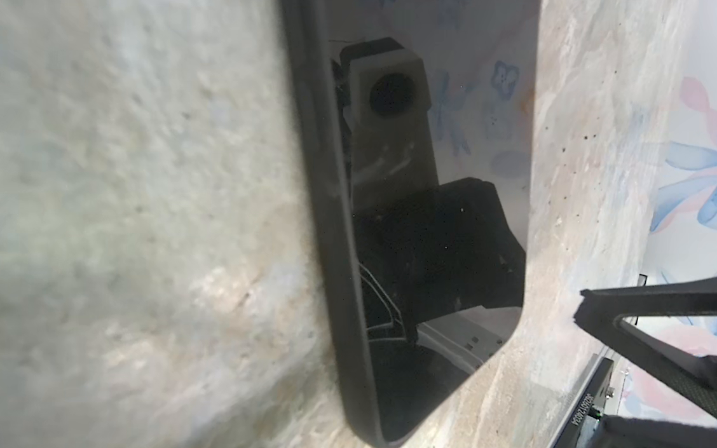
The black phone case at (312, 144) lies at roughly 8.4 centimetres from the camera.
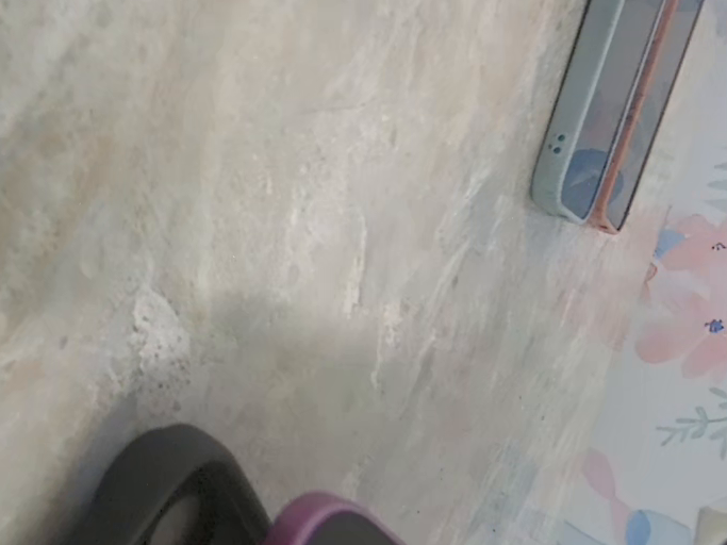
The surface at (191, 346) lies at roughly 13.2 centimetres from the camera.
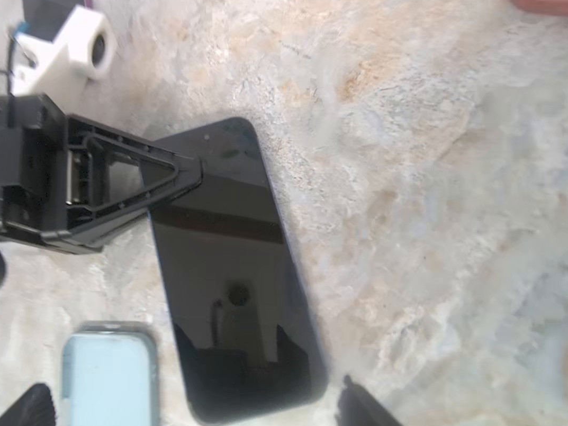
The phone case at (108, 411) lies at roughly 21.7 centimetres from the camera.
